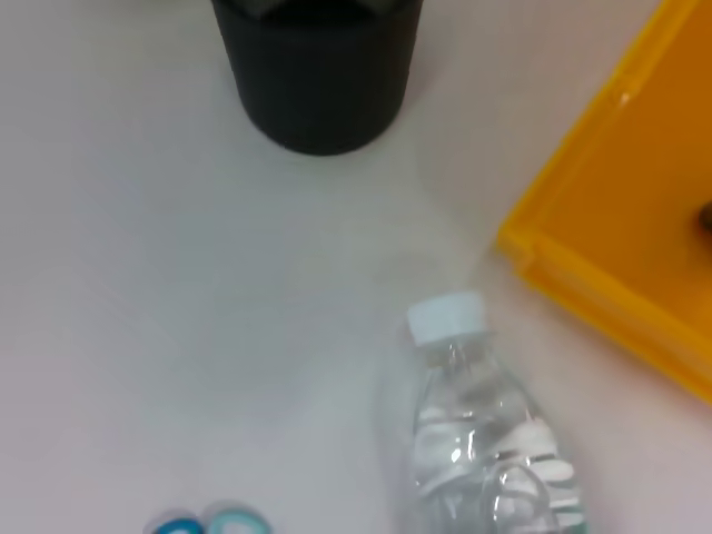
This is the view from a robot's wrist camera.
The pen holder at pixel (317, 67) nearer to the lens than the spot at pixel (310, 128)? Yes
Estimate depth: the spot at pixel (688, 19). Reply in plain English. The estimated depth of the spot at pixel (688, 19) from the camera is 334 millimetres.
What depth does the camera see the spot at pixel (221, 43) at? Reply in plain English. The distance between the lens and the spot at pixel (221, 43) is 325 millimetres.
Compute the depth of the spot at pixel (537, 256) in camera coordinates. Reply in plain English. The spot at pixel (537, 256) lies at roughly 264 millimetres from the camera.
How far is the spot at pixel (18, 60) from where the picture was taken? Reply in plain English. The estimated depth of the spot at pixel (18, 60) from the camera is 319 millimetres.
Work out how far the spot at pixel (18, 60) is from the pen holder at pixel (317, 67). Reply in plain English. From the spot at pixel (18, 60) to the pen holder at pixel (317, 67) it is 172 millimetres.
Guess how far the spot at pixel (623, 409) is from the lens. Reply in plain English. In this image, the depth of the spot at pixel (623, 409) is roughly 292 millimetres.
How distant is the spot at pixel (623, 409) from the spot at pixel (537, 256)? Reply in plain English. The vector from the spot at pixel (537, 256) to the spot at pixel (623, 409) has a length of 84 millimetres.
